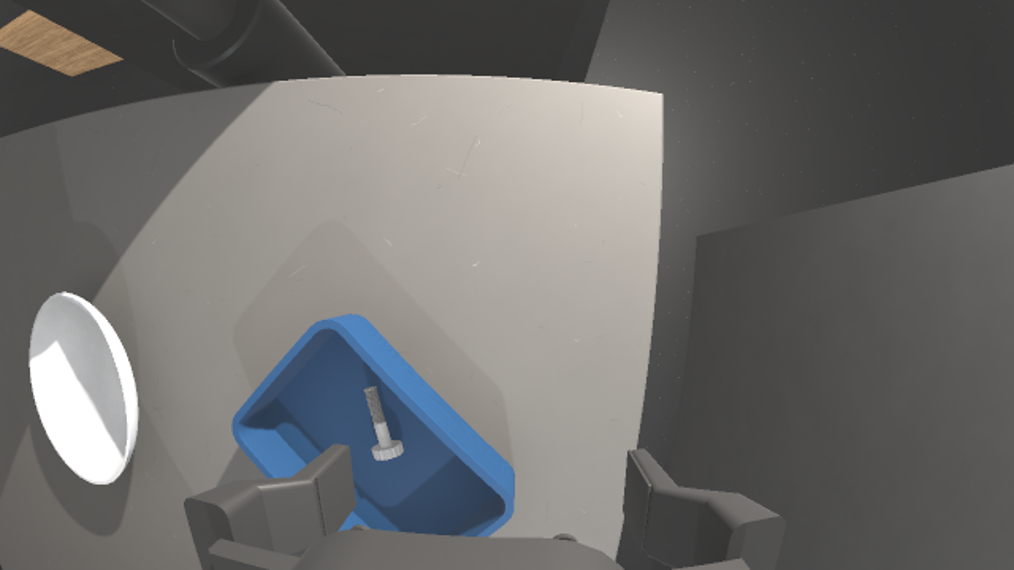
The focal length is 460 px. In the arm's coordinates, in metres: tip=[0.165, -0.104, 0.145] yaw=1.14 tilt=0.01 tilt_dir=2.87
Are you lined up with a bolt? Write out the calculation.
Bolt: at (382, 429)
Where the gripper would land: (505, 374)
Gap right in the image ≈ -0.074 m
Gap up in the image ≈ -0.032 m
Image right, in the arm's axes = (cos(yaw), sin(yaw)) = (cos(1.14), sin(1.14)) = (0.418, 0.909)
Image up, in the arm's axes = (-sin(yaw), cos(yaw)) = (-0.909, 0.418)
Move = gap right × image right + gap up × image up = -0.074 × (0.418, 0.909) + (-0.032) × (-0.909, 0.418) = (-0.002, -0.081) m
Target = tip + move = (0.165, -0.104) + (-0.002, -0.081) = (0.163, -0.185) m
Length of the move = √((-0.002)² + (-0.081)²) = 0.081 m
Lined up (within 0.02 m)? 0.081 ≥ 0.02, so no
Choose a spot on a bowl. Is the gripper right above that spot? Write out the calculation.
Bowl: at (83, 388)
Where the gripper would land: (505, 374)
Gap right in the image ≈ -0.388 m
Gap up in the image ≈ -0.037 m
Image right, in the arm's axes = (cos(yaw), sin(yaw)) = (cos(1.14), sin(1.14)) = (0.418, 0.909)
Image up, in the arm's axes = (-sin(yaw), cos(yaw)) = (-0.909, 0.418)
Move = gap right × image right + gap up × image up = -0.388 × (0.418, 0.909) + (-0.037) × (-0.909, 0.418) = (-0.129, -0.368) m
Target = tip + move = (0.165, -0.104) + (-0.129, -0.368) = (0.036, -0.472) m
Length of the move = √((-0.129)² + (-0.368)²) = 0.390 m
Lined up (within 0.02 m)? 0.390 ≥ 0.02, so no
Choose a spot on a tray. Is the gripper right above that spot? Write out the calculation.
Tray: at (344, 417)
Where the gripper would land: (505, 374)
Gap right in the image ≈ -0.105 m
Gap up in the image ≈ -0.031 m
Image right, in the arm's axes = (cos(yaw), sin(yaw)) = (cos(1.14), sin(1.14)) = (0.418, 0.909)
Image up, in the arm's axes = (-sin(yaw), cos(yaw)) = (-0.909, 0.418)
Move = gap right × image right + gap up × image up = -0.105 × (0.418, 0.909) + (-0.031) × (-0.909, 0.418) = (-0.016, -0.108) m
Target = tip + move = (0.165, -0.104) + (-0.016, -0.108) = (0.149, -0.212) m
Length of the move = √((-0.016)² + (-0.108)²) = 0.109 m
Lined up (within 0.02 m)? 0.109 ≥ 0.02, so no
